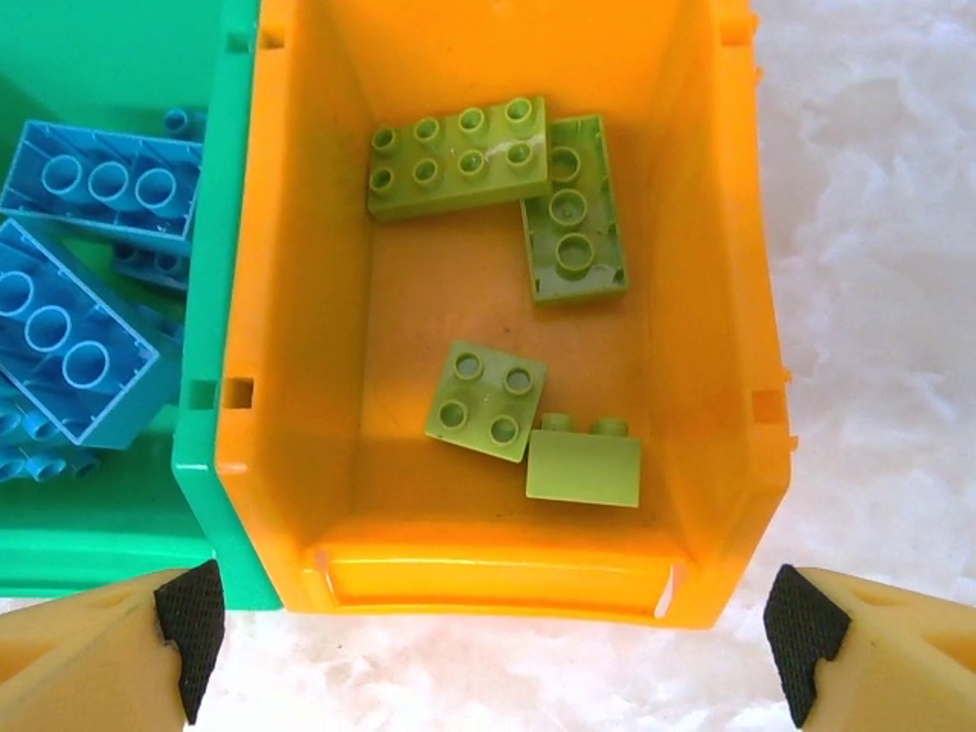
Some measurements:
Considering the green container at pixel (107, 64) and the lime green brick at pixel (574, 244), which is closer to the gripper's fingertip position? the lime green brick
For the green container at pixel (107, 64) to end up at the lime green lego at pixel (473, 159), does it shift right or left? right
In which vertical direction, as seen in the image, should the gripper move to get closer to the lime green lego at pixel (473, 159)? up
